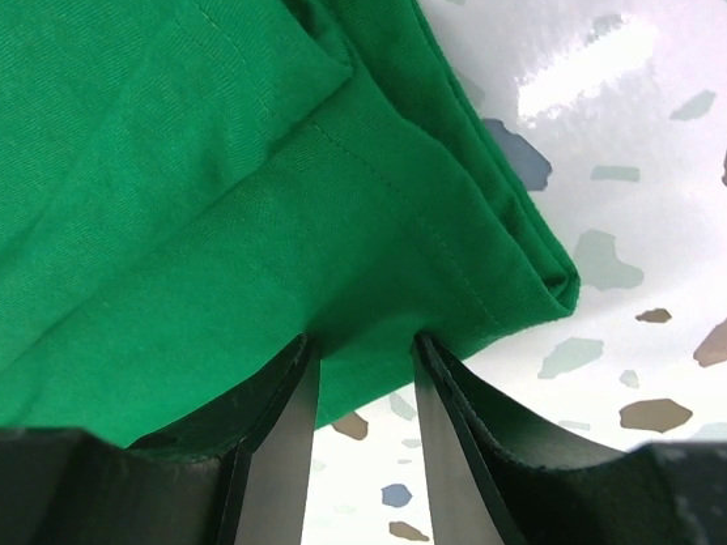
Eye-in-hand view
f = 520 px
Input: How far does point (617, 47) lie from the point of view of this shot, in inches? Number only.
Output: 4
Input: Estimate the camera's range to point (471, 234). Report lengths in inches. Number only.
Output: 5
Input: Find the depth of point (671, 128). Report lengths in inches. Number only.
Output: 4
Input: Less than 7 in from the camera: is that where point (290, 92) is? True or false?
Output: true
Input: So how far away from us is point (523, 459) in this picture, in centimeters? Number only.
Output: 6
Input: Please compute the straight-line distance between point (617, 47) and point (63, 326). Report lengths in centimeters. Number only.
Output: 17
